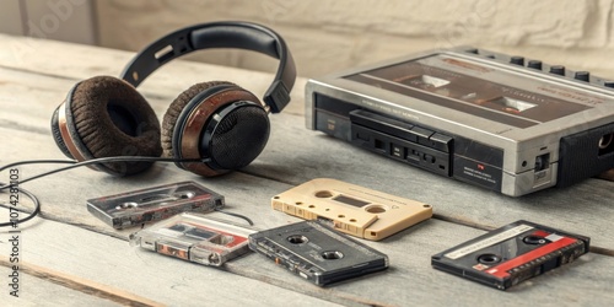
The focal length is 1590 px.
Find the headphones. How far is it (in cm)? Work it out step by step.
Position in the image: (187, 118)
Edges: (54, 138), (295, 76)
Apparent size = sqrt((295 - 54)^2 + (138 - 76)^2) = 249 px
True size: about 20.4 cm
Depth = focal length * true size / apparent size = 1590 * 20.4 / 249 = 130.3 cm
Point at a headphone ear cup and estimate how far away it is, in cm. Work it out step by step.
Position in the image: (108, 124)
Edges: (60, 106), (161, 149)
Apparent size = sqrt((161 - 60)^2 + (149 - 106)^2) = 110 px
True size: about 9.0 cm
Depth = focal length * true size / apparent size = 1590 * 9.0 / 110 = 130.1 cm
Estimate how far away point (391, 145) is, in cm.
134.0
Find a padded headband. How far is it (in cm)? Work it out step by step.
Position in the image: (219, 41)
Edges: (136, 54), (292, 59)
Apparent size = sqrt((292 - 136)^2 + (59 - 54)^2) = 156 px
True size: about 14.5 cm
Depth = focal length * true size / apparent size = 1590 * 14.5 / 156 = 147.8 cm
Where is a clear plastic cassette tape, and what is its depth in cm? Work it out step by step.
Position in the image: (154, 204)
Edges: (90, 211), (222, 195)
Apparent size = sqrt((222 - 90)^2 + (211 - 195)^2) = 133 px
True size: about 10.5 cm
Depth = focal length * true size / apparent size = 1590 * 10.5 / 133 = 125.5 cm
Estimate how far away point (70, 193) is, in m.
1.297
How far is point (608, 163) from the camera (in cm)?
130.5
